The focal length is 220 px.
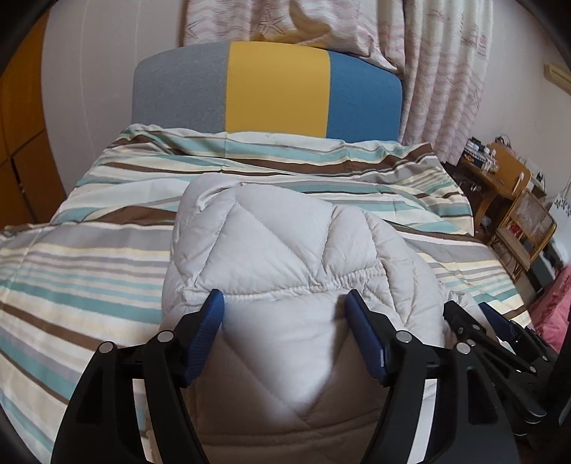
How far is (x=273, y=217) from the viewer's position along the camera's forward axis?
0.135 metres

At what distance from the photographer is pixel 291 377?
0.284 ft

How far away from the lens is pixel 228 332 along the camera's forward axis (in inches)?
3.93

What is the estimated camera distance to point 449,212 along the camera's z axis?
1.952 ft

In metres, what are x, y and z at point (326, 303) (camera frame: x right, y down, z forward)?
(0.021, 0.034, 0.113)

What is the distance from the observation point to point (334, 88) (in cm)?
69.6

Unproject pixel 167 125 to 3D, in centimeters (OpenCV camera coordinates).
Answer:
(-43.2, -41.5, 64.4)

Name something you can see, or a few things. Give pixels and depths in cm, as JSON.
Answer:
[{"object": "headboard", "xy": [268, 89], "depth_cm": 65.6}, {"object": "quilted jacket", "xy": [286, 250], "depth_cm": 12.5}]

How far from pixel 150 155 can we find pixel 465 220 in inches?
40.39

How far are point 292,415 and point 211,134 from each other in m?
0.788

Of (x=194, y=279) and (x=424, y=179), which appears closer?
(x=194, y=279)

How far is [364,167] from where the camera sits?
75.3 cm

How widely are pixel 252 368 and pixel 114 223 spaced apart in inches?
14.22

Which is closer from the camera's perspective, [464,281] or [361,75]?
[464,281]

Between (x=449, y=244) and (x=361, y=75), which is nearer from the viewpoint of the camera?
(x=449, y=244)

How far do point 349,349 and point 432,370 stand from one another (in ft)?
0.154

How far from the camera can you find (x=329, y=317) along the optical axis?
10.8 centimetres

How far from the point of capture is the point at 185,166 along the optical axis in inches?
21.21
